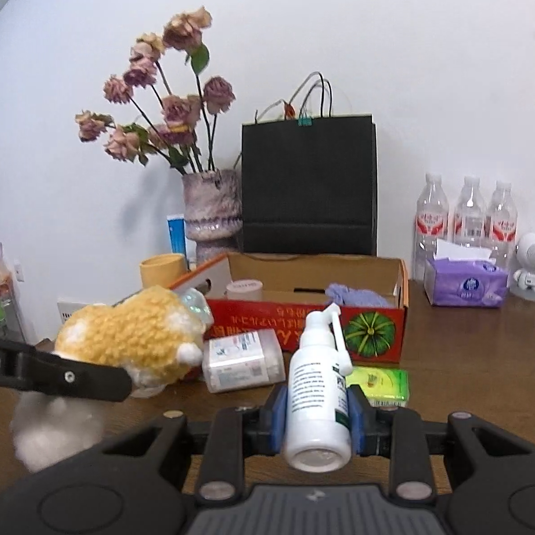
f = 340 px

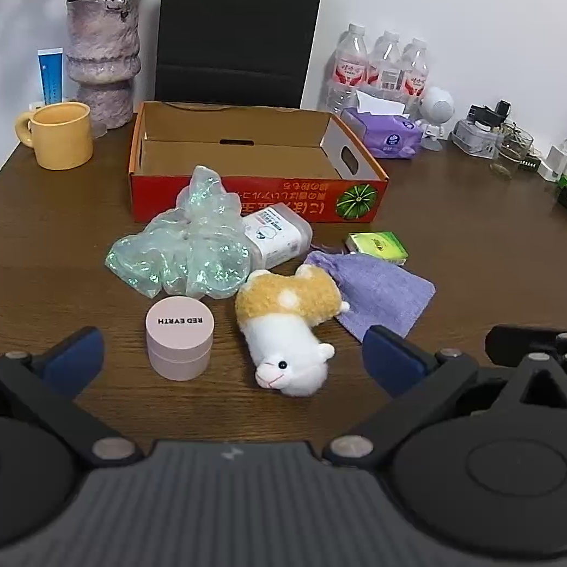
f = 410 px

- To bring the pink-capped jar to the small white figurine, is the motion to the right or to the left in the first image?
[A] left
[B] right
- [B]
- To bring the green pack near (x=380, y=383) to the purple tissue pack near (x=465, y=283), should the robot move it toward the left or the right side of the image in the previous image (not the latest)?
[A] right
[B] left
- [A]
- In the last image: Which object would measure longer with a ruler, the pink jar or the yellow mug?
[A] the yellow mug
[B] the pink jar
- [A]
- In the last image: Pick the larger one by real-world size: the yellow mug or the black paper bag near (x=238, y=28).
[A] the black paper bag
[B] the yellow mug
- [A]
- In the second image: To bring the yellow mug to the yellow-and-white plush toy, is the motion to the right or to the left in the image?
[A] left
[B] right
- [B]
